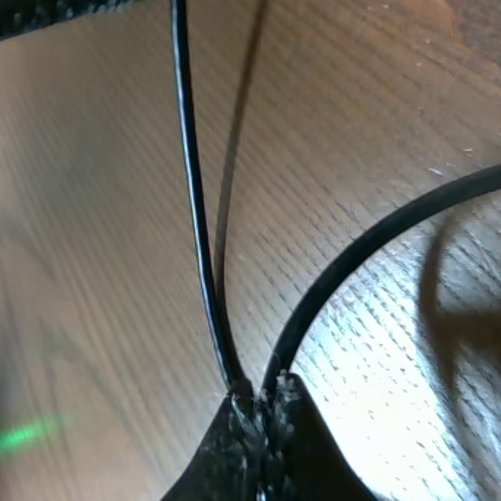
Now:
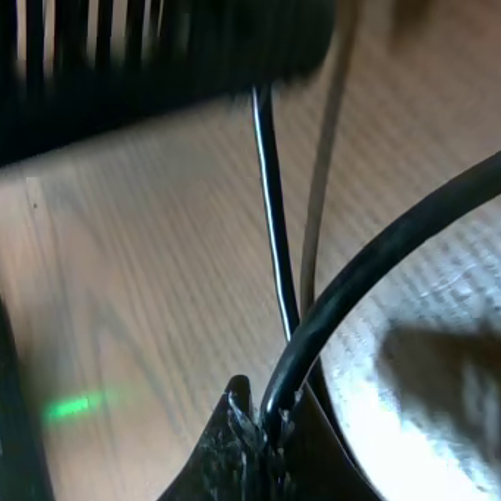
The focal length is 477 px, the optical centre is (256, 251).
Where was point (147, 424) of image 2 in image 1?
[104, 436]
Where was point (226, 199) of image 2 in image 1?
[171, 234]
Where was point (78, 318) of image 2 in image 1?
[28, 346]
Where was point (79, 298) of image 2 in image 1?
[30, 327]
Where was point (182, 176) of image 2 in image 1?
[130, 214]
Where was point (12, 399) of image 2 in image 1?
out of view
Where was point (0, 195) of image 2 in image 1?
out of view
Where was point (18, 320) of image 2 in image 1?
out of view
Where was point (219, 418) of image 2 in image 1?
on the gripper
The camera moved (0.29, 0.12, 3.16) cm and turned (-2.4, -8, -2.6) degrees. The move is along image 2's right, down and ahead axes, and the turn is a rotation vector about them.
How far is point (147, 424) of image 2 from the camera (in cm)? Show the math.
Match in image 1: (104, 436)
Lens distortion: small
With the camera's turn undone = (104, 436) rotated by (2.4, 8, 2.6) degrees = (169, 402)
Shift in x = 169 - 147 = 22 px
Pixels from centre = 169 - 256 = -87 px
Depth = (focal length × move right - pixels from centre × move ahead) / shift = (477 × 0.29 - (-87) × 3.16) / 22 = (138.33 - (-274.92)) / 22 = 413.25 / 22 = 18.8 cm
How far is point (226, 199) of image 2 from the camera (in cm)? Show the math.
Match in image 1: (171, 234)
Lens distortion: small
With the camera's turn undone = (171, 234) rotated by (2.4, 8, 2.6) degrees = (240, 212)
Shift in x = 240 - 226 = 14 px
Pixels from centre = 240 - 256 = -16 px
Depth = (focal length × move right - pixels from centre × move ahead) / shift = (477 × 0.29 - (-16) × 3.16) / 14 = (138.33 - (-50.56)) / 14 = 188.89 / 14 = 13.5 cm
